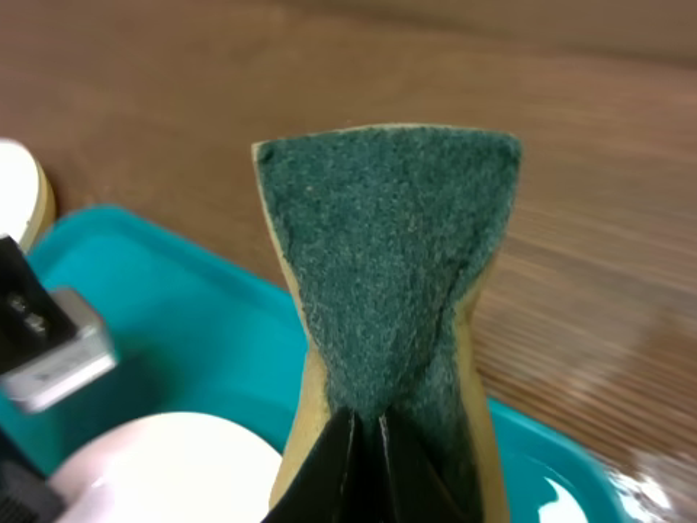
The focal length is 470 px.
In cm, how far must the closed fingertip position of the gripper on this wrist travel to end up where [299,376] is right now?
17.2

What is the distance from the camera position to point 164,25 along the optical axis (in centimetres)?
50.7

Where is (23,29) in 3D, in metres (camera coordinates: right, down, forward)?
(-0.406, -0.291, 0.600)

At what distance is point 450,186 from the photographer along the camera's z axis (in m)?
0.094

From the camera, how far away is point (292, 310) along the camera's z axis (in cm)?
27.6

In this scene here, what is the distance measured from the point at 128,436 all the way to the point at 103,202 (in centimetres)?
20.5

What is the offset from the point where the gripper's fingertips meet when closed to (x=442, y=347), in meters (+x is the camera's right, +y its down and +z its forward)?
(0.015, -0.017, -0.002)

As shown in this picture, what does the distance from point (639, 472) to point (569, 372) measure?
0.050 metres

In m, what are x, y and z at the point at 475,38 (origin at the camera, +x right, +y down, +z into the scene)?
(0.099, -0.173, 0.360)

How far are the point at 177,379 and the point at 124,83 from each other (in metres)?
0.332

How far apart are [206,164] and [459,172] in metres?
0.317

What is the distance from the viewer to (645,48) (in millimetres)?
306

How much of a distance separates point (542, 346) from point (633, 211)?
0.096 meters

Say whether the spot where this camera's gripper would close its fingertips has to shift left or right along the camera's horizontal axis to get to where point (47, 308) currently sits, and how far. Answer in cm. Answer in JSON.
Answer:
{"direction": "left", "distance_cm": 13.0}

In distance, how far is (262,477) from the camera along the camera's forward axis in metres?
0.237

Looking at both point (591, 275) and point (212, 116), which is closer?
point (591, 275)

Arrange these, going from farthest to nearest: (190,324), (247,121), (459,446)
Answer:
(247,121)
(190,324)
(459,446)

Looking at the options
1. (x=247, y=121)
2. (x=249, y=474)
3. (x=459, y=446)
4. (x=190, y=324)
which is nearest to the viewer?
(x=459, y=446)

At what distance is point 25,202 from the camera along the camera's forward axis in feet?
1.285

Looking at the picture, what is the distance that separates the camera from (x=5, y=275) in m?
0.208

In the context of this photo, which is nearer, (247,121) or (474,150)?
(474,150)

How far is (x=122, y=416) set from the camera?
28.3cm

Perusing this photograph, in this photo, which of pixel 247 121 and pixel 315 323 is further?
pixel 247 121

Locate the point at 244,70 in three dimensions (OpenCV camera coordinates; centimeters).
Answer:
(-9.2, -17.1, 42.4)

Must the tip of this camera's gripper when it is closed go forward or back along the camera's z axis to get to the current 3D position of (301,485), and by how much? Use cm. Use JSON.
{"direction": "back", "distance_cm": 3.2}

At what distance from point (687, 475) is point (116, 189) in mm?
416

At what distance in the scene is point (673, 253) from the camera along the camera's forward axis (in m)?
0.238
